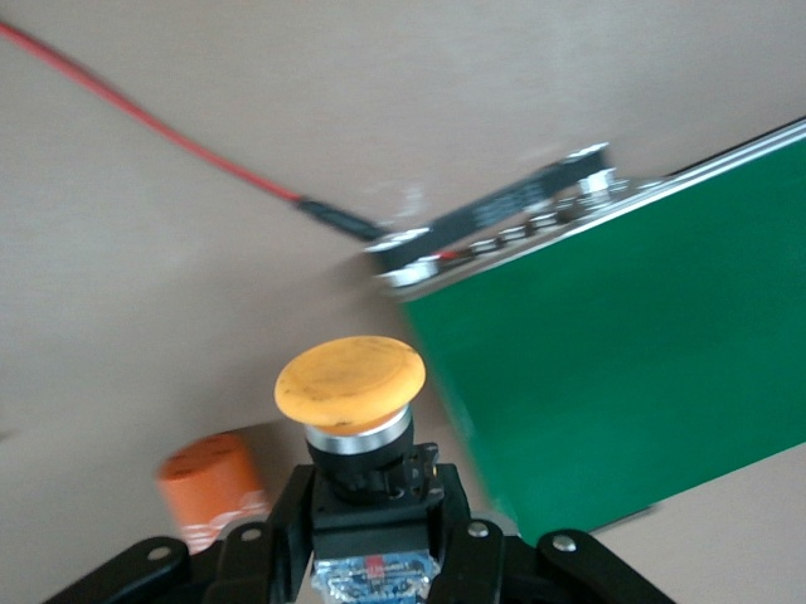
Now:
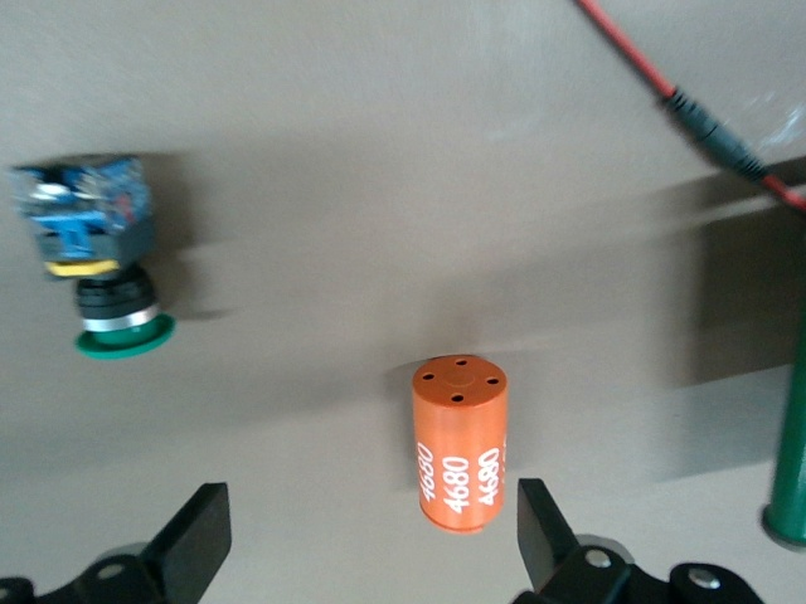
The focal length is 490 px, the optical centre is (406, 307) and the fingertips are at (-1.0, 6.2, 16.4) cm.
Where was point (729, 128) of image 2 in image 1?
[364, 213]
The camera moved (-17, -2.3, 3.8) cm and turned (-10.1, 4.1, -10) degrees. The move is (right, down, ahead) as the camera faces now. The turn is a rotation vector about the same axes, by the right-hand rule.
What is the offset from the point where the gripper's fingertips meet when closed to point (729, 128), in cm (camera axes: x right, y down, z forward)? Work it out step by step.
Same point in image 1: (364, 213)
Lens distortion: small
With the camera's turn undone = (364, 213) rotated by (10.1, -4.1, 10) degrees = (351, 109)
Shift in x = 351 - 729 = -378 px
Pixels from centre = 351 - 406 = -55 px
Depth = (focal length · move right - pixels from centre · move ahead) / shift = (490 · (-17) - (-55) · 3.8) / (-378) = (-8330 - (-209)) / (-378) = -8121 / (-378) = 21.5 cm
Right of the camera ≈ 14.4 cm
Down from the camera ≈ -7.9 cm
From the fingertips = (right, down, depth) - fingertips = (14.4, -7.9, 21.5) - (-1.0, 6.2, 16.4) = (15.4, -14.1, 5.1) cm
Would the fingertips close on that exact spot? no
